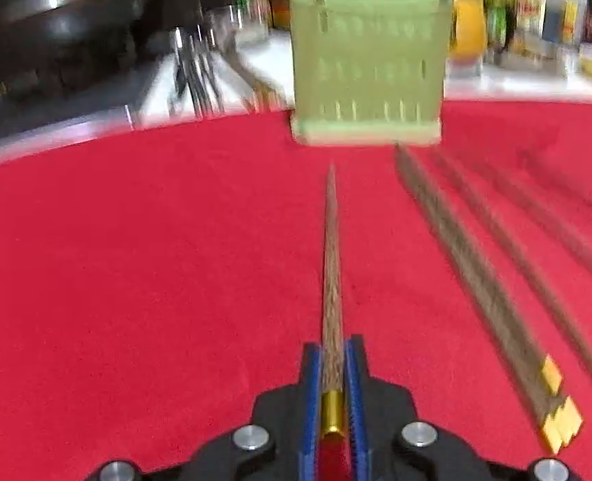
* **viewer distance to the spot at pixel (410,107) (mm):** 355
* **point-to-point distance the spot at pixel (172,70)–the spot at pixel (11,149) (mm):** 278
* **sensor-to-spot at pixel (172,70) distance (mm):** 591
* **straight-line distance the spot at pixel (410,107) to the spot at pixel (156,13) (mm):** 611
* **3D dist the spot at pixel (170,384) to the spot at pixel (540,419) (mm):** 171
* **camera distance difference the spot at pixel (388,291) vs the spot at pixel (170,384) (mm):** 40
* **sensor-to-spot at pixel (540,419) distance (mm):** 154
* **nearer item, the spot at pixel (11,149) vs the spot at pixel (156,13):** spot at pixel (11,149)
